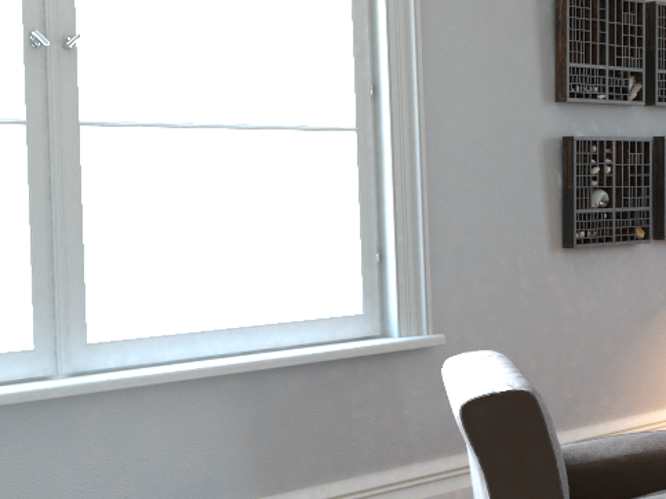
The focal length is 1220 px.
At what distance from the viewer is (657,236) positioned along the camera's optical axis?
15.8ft

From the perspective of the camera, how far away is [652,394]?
15.9 feet

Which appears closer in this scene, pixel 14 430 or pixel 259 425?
pixel 14 430

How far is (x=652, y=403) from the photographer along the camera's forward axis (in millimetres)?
4837

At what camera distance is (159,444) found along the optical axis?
345 cm

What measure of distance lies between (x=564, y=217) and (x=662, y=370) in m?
0.86

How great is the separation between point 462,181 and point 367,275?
1.67ft

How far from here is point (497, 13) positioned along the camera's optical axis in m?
4.30

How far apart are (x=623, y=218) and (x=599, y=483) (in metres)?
1.66

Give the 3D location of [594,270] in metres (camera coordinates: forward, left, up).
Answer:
(4.62, -1.00, -0.08)

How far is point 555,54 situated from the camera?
449 cm

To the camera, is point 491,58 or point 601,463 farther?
point 491,58

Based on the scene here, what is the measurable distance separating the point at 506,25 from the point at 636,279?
1176 millimetres

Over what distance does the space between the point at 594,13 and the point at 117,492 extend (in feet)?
8.18

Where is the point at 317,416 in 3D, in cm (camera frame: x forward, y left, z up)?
(380, 5, -51)

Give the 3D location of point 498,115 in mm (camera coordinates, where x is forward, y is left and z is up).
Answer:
(4301, -587, 477)

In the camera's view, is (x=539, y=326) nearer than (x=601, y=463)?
No

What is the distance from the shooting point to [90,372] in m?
3.39

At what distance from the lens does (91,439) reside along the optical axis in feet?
10.9

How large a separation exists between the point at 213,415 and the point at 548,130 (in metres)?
1.72

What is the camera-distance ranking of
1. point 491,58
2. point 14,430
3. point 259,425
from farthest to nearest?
1. point 491,58
2. point 259,425
3. point 14,430

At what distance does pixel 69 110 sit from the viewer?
3323 mm

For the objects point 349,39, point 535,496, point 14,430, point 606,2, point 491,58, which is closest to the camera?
point 535,496
